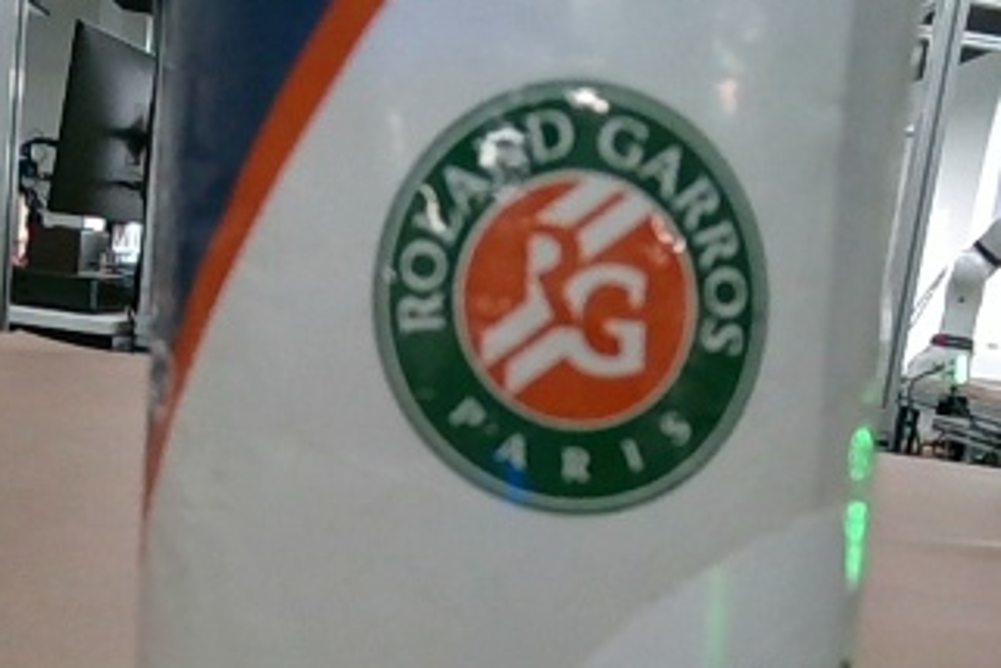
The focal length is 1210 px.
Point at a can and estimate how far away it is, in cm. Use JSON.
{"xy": [537, 67], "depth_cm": 8.6}
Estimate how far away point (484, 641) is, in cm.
9.0
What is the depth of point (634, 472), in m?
0.09
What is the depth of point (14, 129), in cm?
122.4
